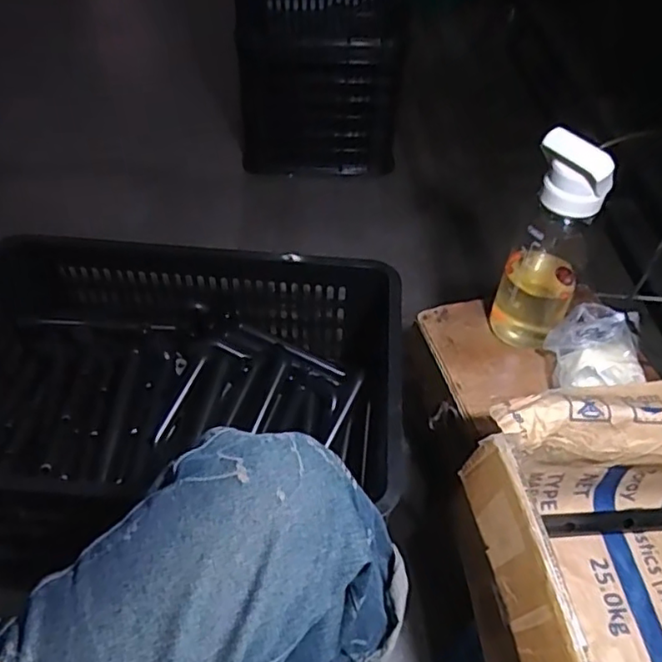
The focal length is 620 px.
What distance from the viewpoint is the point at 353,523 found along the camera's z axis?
18.64 inches

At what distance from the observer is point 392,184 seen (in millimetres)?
1402

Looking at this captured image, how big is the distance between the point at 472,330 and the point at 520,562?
368mm

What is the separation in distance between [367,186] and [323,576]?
3.585 feet

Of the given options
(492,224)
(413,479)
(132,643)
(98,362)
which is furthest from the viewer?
(492,224)

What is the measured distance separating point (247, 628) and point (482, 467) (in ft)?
0.853

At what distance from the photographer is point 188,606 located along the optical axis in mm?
423

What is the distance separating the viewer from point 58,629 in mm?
426

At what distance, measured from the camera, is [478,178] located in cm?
134.0

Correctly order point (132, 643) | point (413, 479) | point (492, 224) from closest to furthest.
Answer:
point (132, 643), point (413, 479), point (492, 224)

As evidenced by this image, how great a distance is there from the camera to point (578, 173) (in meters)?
0.632

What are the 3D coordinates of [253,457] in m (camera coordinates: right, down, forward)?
(-0.058, 0.095, 0.467)

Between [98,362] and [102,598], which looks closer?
[102,598]

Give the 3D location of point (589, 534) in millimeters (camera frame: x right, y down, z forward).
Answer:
(274, 215, 657)

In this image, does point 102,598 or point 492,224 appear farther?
point 492,224

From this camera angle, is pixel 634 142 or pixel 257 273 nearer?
pixel 257 273

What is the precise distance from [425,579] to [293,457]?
502mm

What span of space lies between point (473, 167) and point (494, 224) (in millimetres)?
135

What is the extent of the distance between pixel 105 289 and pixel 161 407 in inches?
8.17

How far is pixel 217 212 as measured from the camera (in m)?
1.485

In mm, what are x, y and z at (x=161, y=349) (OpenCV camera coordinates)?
(-222, 25, 814)

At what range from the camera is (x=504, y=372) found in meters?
0.789

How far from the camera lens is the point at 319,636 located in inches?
18.92
